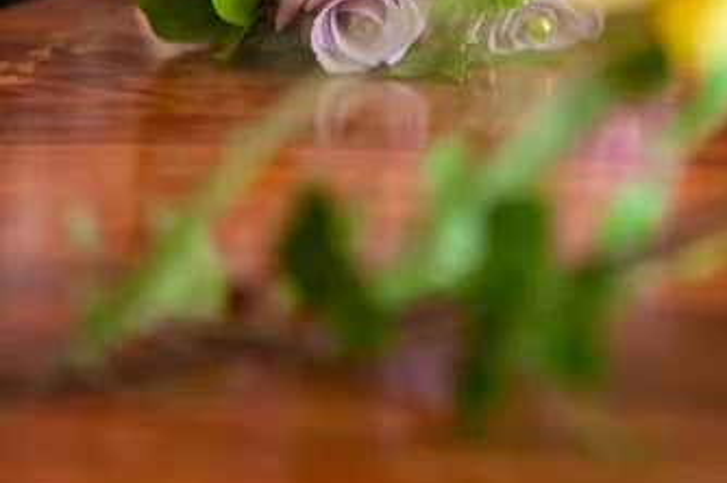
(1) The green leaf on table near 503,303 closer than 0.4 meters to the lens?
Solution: nope
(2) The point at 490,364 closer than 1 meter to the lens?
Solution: yep
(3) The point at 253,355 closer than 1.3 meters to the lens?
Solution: yep
